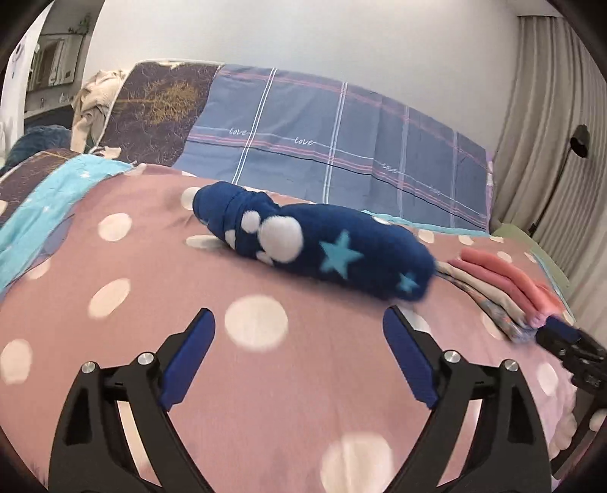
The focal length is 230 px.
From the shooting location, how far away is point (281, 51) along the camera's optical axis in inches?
30.31

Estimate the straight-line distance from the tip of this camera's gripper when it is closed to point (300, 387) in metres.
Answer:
0.114

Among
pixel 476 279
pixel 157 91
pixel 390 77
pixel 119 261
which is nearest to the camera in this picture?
pixel 119 261

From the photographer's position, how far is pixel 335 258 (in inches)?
11.52

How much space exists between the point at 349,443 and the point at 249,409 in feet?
0.308

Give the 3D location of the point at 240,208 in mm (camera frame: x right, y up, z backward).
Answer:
(-86, 56, -321)

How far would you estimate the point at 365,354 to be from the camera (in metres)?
0.235

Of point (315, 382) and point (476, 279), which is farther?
point (476, 279)

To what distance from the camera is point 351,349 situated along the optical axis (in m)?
0.239

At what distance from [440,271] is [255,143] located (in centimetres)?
72.4

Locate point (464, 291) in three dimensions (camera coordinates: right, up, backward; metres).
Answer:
(0.350, -0.094, -0.407)

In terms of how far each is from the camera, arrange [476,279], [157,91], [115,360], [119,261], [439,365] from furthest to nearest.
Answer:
[157,91] → [476,279] → [119,261] → [115,360] → [439,365]

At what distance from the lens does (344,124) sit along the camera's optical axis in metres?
0.821

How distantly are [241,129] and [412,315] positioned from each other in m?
0.814

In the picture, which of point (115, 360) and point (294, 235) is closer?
point (115, 360)

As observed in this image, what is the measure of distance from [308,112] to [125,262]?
814 millimetres

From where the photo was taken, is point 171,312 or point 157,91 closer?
point 171,312

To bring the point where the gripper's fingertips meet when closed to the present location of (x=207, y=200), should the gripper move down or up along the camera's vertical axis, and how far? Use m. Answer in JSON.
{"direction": "up", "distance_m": 0.108}

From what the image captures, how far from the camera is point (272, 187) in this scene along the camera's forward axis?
0.773 metres

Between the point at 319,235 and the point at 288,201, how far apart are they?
1.245 ft

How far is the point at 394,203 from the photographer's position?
84.6 cm

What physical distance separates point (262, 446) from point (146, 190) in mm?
506

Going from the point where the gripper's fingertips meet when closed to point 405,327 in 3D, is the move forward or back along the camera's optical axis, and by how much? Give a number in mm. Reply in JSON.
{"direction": "back", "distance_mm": 40}

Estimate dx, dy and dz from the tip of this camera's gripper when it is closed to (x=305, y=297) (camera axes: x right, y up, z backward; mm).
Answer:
(6, -29, -162)

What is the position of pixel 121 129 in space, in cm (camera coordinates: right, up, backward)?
(-75.1, 49.3, -66.2)

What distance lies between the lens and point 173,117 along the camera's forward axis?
0.722 meters

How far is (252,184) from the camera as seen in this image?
761 millimetres
